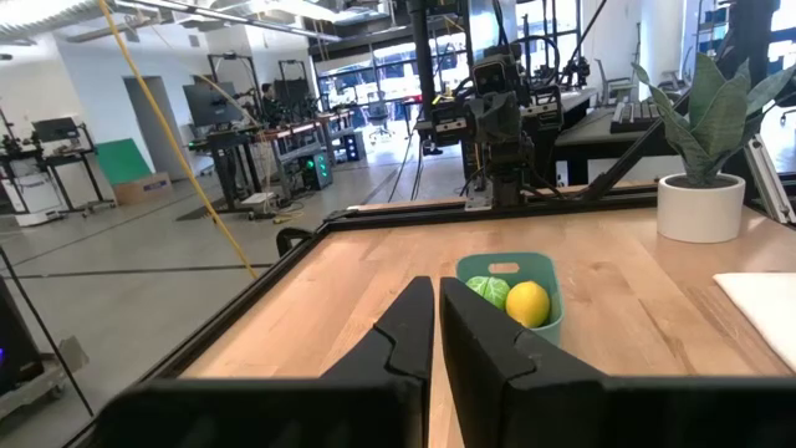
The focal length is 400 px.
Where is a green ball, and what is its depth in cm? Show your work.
Location: (490, 286)
Edges: (476, 276), (507, 298)
Span in the image = sqrt((507 - 476)**2 + (298 - 276)**2) = 38 px
Actual span ~ 4.1 cm
Distance = focal length * actual span / span in the image = 400 * 4.1 / 38 = 43.2 cm
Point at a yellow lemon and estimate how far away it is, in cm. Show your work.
Location: (529, 300)
Edges: (510, 290), (546, 316)
Span in the image = sqrt((546 - 510)**2 + (316 - 290)**2) = 44 px
Actual span ~ 4.4 cm
Distance = focal length * actual span / span in the image = 400 * 4.4 / 44 = 40.0 cm
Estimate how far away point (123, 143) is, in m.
5.851
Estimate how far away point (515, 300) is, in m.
0.407
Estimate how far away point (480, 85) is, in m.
0.591
